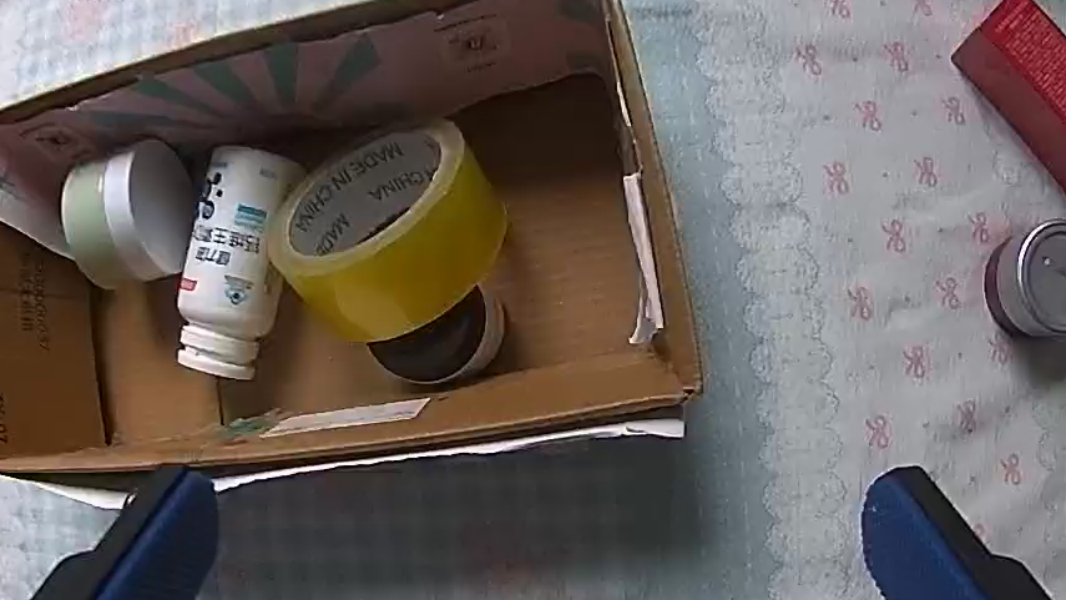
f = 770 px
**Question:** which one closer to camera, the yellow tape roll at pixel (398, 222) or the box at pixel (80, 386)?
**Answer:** yellow tape roll

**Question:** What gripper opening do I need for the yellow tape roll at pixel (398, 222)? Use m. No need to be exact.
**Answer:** 0.09

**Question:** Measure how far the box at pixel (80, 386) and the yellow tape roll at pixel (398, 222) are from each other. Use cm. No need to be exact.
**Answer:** 21

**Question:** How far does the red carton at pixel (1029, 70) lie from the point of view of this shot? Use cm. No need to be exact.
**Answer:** 30

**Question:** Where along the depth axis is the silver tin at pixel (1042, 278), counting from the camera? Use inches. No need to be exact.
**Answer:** 11

